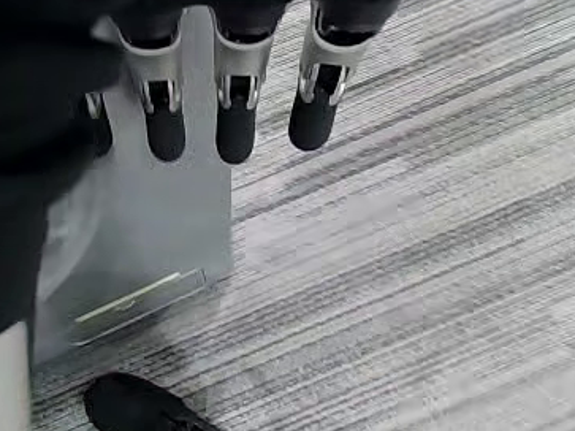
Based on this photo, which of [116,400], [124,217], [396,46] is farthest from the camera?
[396,46]

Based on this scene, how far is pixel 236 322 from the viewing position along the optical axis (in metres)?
0.524

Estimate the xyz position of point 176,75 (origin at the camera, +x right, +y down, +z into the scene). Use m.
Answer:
(-0.034, -0.042, 0.152)

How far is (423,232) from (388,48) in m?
0.218

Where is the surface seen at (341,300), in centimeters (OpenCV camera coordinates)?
(5.5, 9.0, 54.2)

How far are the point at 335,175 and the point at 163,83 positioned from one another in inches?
17.25

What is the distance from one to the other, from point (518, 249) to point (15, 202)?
586 mm

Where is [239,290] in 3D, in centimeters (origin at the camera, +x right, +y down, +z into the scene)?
(-5.1, 8.0, 53.4)

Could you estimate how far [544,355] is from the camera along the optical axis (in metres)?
0.548

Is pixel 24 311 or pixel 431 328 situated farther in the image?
pixel 431 328

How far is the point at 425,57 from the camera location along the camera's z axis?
628 millimetres

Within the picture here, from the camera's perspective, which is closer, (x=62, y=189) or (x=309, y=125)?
(x=62, y=189)

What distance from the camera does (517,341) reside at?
0.550 meters

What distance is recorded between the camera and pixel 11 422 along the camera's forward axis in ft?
0.216

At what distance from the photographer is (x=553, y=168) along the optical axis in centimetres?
60.5

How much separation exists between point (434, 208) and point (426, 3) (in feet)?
0.801

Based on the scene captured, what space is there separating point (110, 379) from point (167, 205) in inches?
11.31

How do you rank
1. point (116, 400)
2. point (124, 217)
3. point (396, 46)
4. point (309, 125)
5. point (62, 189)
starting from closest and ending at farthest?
1. point (62, 189)
2. point (309, 125)
3. point (124, 217)
4. point (116, 400)
5. point (396, 46)

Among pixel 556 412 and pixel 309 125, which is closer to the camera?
pixel 309 125

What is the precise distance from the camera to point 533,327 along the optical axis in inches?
21.86

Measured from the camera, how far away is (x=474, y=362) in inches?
21.22

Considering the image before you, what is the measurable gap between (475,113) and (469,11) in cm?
12.4

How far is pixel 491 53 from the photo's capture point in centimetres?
63.6
